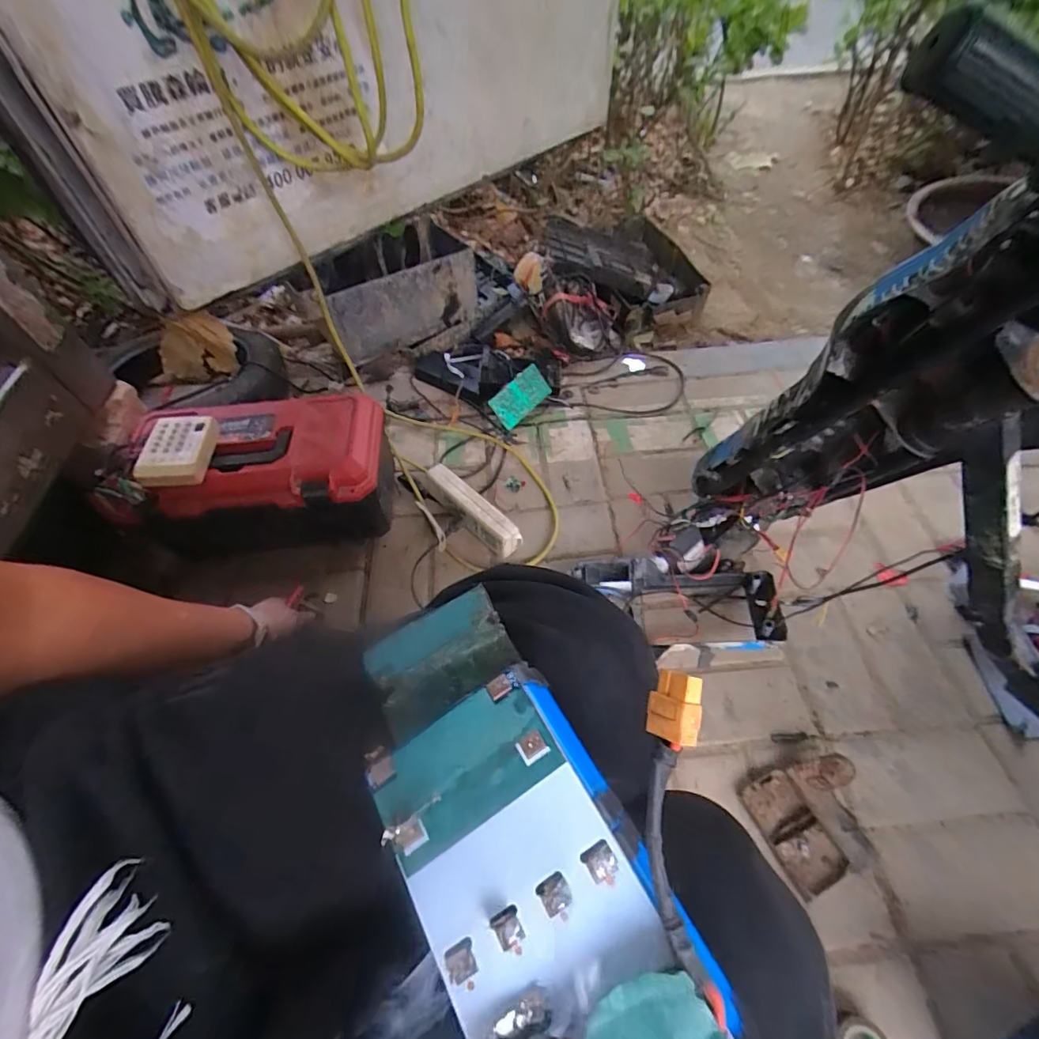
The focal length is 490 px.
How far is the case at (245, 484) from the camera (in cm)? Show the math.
Edge pixels: (87, 496), (393, 463)
Actual size ≈ 45.4 cm
Apparent size = sqrt((393 - 87)^2 + (496 - 463)^2) = 308 px
Distance = focal length * actual size / apparent size = 490 * 45.4 / 308 = 72.2 cm
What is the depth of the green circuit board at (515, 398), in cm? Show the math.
Edge pixels: (496, 419), (543, 376)
Actual size ≈ 12.1 cm
Apparent size = sqrt((543 - 496)^2 + (419 - 376)^2) = 64 px
Distance = focal length * actual size / apparent size = 490 * 12.1 / 64 = 92.6 cm
